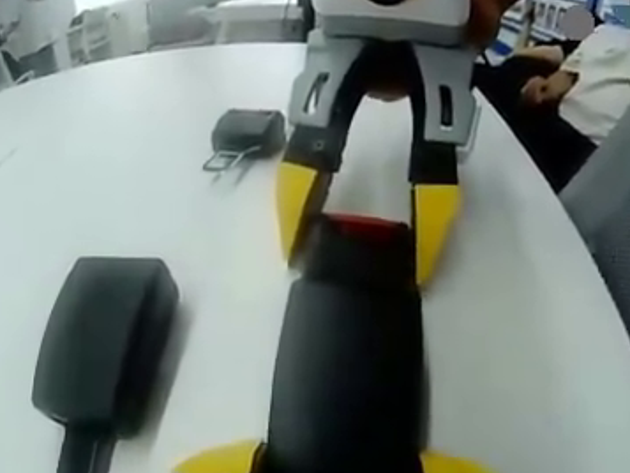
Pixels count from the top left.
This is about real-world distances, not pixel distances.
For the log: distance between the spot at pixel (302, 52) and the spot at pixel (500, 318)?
58.1 cm.

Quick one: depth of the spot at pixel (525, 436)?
12.1 cm.

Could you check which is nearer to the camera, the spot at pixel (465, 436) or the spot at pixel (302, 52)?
The spot at pixel (465, 436).

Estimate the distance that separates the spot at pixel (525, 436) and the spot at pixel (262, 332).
12.5 cm.

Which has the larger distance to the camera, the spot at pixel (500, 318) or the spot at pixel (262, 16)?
The spot at pixel (262, 16).

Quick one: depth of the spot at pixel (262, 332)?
16.3 cm.

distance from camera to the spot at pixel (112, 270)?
14.8 cm.

